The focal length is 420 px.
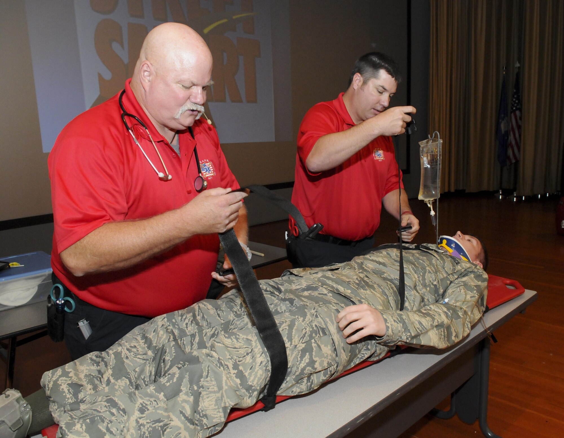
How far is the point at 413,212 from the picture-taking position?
6562 mm

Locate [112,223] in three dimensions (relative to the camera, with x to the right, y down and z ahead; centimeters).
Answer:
(-47, 1, 117)

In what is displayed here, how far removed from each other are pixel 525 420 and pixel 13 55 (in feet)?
14.6

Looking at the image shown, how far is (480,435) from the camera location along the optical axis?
1.90 m

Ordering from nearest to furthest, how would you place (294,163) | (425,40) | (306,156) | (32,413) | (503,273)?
1. (32,413)
2. (306,156)
3. (503,273)
4. (294,163)
5. (425,40)

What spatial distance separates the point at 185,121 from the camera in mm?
1333

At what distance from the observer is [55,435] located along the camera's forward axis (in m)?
1.00

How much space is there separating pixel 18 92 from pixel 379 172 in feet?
10.9

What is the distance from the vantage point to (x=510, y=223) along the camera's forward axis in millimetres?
5566

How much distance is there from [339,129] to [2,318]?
1.65 metres

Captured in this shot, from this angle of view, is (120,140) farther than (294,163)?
No

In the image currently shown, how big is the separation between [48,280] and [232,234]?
1.10 metres

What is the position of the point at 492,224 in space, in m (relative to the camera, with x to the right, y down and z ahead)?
(2.74, 0.08, 5.48)

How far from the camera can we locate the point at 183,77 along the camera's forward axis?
1.25m

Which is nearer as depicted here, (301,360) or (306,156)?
(301,360)

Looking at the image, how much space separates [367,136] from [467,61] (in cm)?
736

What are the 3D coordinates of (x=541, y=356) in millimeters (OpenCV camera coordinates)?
(1470, 783, 2391)

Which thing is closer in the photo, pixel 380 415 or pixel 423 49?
pixel 380 415

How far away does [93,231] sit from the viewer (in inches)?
45.2

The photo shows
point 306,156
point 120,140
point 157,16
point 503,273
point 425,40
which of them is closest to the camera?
point 120,140

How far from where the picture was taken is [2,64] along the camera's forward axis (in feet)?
11.7

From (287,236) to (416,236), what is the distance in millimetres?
3161

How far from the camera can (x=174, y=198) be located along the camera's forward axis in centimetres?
138
